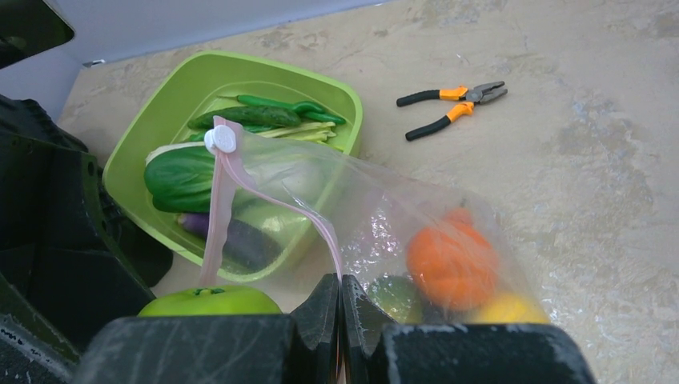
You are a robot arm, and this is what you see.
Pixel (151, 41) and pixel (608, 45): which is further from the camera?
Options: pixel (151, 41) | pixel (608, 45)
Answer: pixel (151, 41)
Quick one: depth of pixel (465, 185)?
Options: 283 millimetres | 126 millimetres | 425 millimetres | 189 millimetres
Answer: 425 millimetres
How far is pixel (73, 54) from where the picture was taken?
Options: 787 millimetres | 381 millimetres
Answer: 787 millimetres
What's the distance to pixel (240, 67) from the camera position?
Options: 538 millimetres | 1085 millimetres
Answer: 538 millimetres
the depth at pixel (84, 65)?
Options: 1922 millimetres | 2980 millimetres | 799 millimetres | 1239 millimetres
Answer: 799 millimetres
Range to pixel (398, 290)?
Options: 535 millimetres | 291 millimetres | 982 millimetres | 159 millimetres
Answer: 291 millimetres
